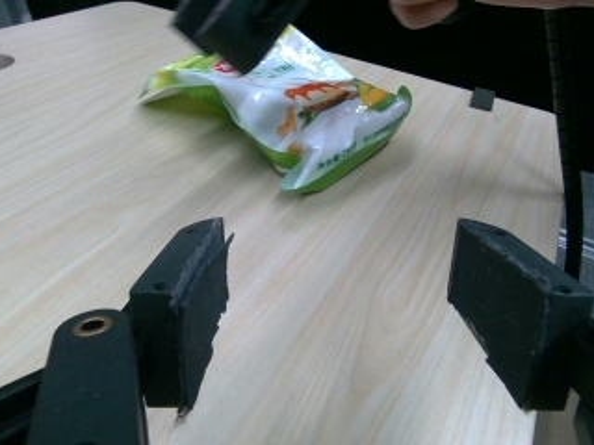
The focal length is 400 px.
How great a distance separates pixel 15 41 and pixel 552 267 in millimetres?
538

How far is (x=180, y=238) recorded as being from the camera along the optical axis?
0.09 meters

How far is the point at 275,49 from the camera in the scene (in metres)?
0.34

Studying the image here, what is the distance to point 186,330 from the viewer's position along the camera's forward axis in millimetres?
72

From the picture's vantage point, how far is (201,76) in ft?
0.94

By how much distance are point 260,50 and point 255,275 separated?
0.11 meters

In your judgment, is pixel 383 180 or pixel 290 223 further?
pixel 383 180

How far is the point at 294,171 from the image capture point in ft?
0.82

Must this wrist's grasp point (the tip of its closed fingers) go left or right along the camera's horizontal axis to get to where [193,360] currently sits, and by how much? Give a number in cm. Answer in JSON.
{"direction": "left", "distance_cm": 3.1}

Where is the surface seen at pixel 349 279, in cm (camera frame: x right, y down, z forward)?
(2.9, 3.1, 21.8)

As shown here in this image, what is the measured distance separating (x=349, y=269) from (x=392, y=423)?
0.08 m

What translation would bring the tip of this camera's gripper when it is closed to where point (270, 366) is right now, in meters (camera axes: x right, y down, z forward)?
(-0.024, 0.057, 0.066)

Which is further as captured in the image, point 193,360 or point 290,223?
point 290,223

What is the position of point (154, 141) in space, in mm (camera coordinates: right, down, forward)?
(-107, -61, 305)

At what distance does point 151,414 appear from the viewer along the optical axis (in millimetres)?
162

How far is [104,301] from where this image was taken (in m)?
0.20

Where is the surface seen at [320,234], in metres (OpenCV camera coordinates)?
(0.014, 0.007, 0.242)

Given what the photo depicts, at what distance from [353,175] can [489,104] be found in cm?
19.0

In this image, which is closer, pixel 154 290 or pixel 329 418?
pixel 154 290

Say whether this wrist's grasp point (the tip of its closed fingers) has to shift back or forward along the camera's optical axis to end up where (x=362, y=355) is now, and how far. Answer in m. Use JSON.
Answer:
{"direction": "forward", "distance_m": 0.072}

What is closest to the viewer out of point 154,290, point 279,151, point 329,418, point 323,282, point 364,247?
point 154,290

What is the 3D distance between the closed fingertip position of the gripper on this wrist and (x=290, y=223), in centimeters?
13.6

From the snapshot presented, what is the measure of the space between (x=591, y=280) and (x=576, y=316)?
49.00 inches

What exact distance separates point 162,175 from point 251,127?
70 millimetres

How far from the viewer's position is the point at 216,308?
0.09 m

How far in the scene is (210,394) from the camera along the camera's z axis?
16.9 cm

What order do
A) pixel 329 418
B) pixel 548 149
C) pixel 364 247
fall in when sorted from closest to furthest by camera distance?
pixel 329 418, pixel 364 247, pixel 548 149
